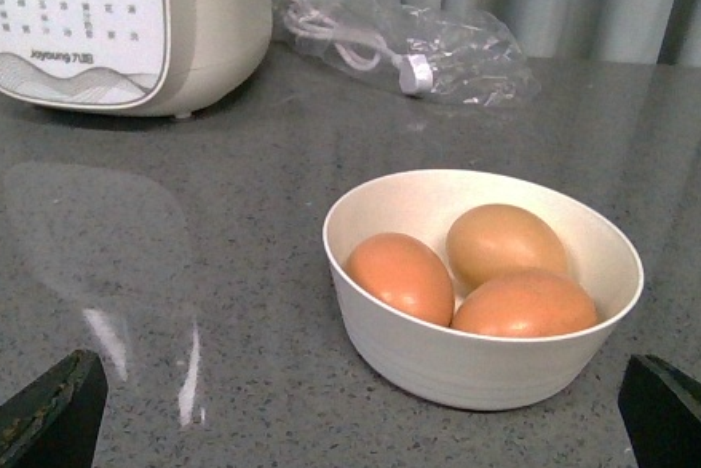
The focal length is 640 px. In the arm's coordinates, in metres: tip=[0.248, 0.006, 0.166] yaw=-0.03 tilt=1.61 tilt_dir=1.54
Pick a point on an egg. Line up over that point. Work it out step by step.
Egg: at (392, 264)
Where the gripper would land: below the picture
Error right in the picture: about 0.025 m
Error up in the picture: about 0.125 m
Picture right, in the arm's axes = (cos(yaw), sin(yaw)) = (cos(-0.03), sin(-0.03)) = (1.000, -0.030)
Picture up, in the arm's axes = (-sin(yaw), cos(yaw)) = (0.030, 1.000)
Move = error right * picture right + error up * picture up = 0.025 * (1.000, -0.030) + 0.125 * (0.030, 1.000) = (0.029, 0.124) m
New position = tip + move = (0.248, 0.006) + (0.029, 0.124) = (0.277, 0.130) m
Length of the move = sqrt(0.029^2 + 0.124^2) = 0.127 m
Lined up already (within 0.02 m)? 0.127 >= 0.02, so no
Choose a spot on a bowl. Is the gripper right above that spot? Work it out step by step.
Bowl: at (452, 368)
Where the gripper would land: below the picture
Error right in the picture: about 0.041 m
Error up in the picture: about 0.083 m
Picture right, in the arm's axes = (cos(yaw), sin(yaw)) = (cos(-0.03), sin(-0.03)) = (1.000, -0.030)
Picture up, in the arm's axes = (-sin(yaw), cos(yaw)) = (0.030, 1.000)
Move = error right * picture right + error up * picture up = 0.041 * (1.000, -0.030) + 0.083 * (0.030, 1.000) = (0.043, 0.082) m
New position = tip + move = (0.248, 0.006) + (0.043, 0.082) = (0.291, 0.088) m
Length of the move = sqrt(0.043^2 + 0.082^2) = 0.093 m
Lined up (within 0.02 m)? 0.093 >= 0.02, so no
